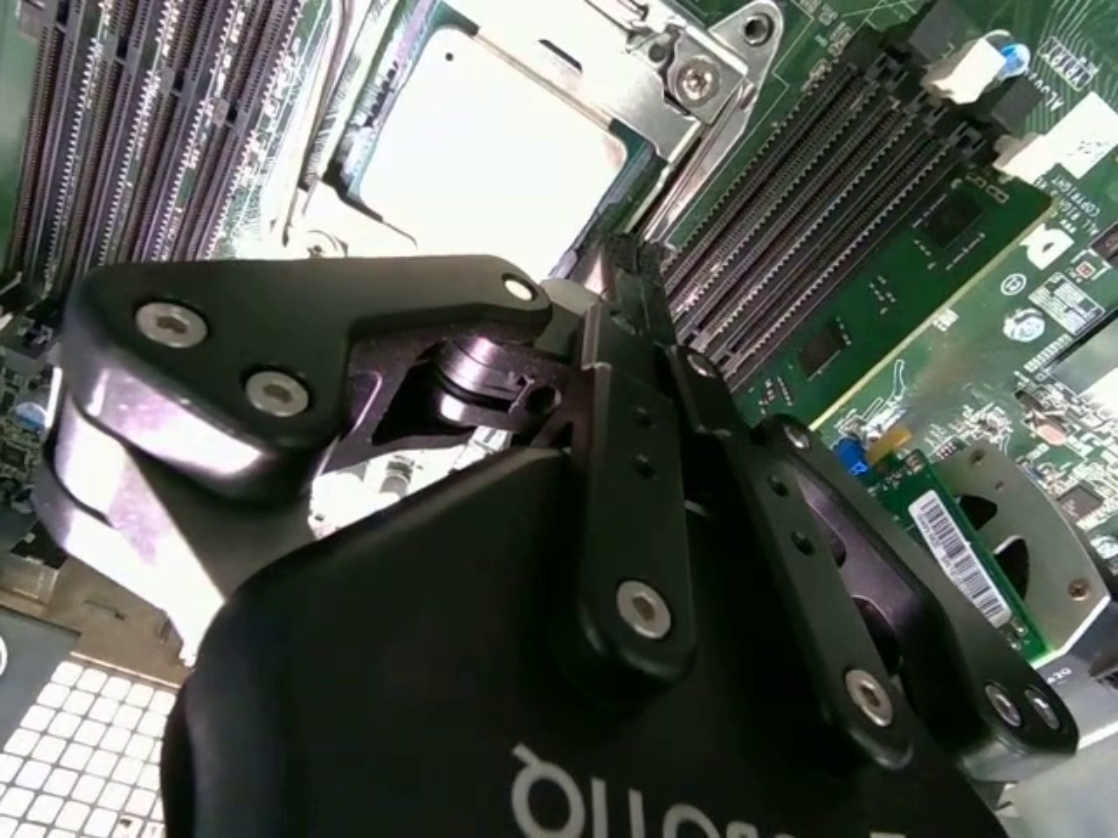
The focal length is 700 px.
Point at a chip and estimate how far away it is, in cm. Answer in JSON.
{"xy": [816, 353], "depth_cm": 14.6}
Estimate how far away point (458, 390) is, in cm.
11.8
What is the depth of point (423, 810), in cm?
5.1
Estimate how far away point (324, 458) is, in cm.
7.6
